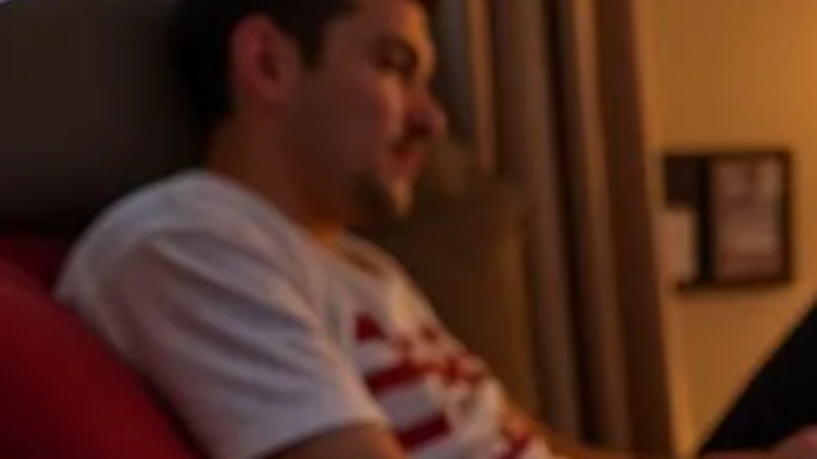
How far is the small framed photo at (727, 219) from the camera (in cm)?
353.5
